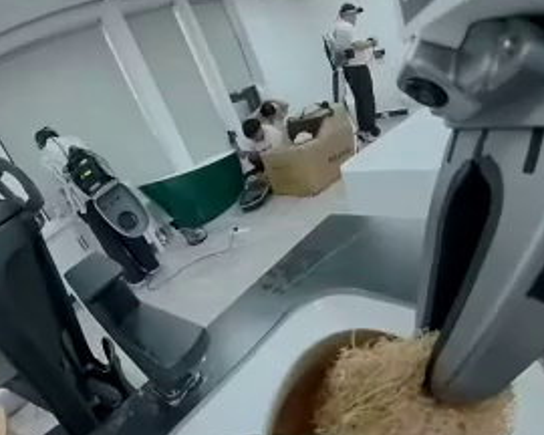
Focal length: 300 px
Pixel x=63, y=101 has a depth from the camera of 292 cm.
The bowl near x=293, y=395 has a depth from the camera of 11 cm.
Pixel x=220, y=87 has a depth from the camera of 404 cm.
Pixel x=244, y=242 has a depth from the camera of 250 cm.
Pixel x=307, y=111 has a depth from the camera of 308 cm.
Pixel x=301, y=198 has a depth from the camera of 291 cm.
